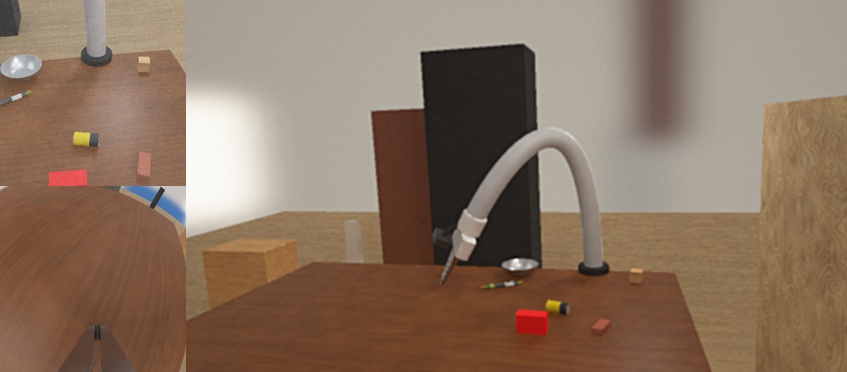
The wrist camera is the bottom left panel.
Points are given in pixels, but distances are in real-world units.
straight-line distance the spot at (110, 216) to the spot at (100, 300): 211 mm
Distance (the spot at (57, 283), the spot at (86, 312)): 53 mm
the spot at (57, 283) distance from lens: 135 mm
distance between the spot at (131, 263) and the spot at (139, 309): 79 mm
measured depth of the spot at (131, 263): 174 mm
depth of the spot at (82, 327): 116 mm
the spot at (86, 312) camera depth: 125 mm
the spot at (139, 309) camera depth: 138 mm
